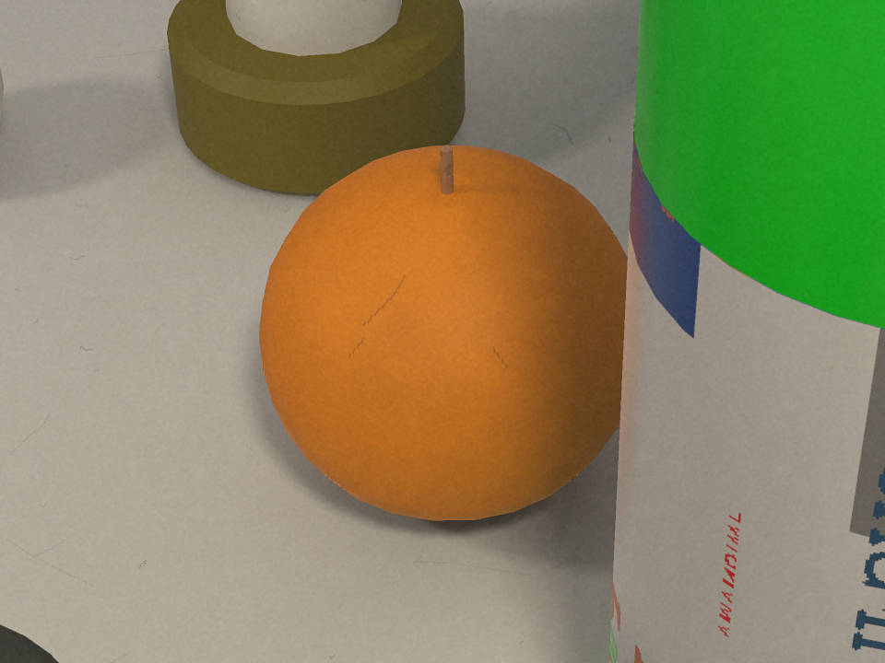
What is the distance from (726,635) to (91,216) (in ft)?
0.90

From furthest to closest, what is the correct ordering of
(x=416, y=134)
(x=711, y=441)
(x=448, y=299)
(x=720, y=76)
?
(x=416, y=134) > (x=448, y=299) > (x=711, y=441) > (x=720, y=76)

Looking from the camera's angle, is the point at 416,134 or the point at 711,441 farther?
the point at 416,134

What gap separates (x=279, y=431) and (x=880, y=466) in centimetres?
22.3

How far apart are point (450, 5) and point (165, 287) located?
0.11 meters

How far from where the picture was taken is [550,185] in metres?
0.42

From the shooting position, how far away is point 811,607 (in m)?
0.28

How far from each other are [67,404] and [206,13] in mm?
121

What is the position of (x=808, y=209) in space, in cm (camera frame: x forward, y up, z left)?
(24.2, 1.4, -4.3)

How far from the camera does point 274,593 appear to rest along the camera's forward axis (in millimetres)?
425

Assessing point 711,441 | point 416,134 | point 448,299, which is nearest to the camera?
point 711,441

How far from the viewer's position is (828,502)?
0.878ft

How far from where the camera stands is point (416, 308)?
39.2 centimetres

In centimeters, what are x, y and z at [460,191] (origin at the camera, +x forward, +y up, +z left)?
(40.6, 2.8, -0.4)

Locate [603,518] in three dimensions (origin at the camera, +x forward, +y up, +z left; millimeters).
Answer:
(439, -40, -34)

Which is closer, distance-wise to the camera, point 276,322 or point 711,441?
point 711,441

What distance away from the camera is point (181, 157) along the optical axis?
0.55 metres

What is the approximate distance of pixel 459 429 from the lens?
0.40 metres

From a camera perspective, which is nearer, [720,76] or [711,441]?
[720,76]

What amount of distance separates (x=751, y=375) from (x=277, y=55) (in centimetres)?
27.7

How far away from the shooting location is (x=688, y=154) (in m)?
0.26

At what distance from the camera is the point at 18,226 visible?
0.52m

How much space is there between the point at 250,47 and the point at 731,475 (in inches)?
10.84
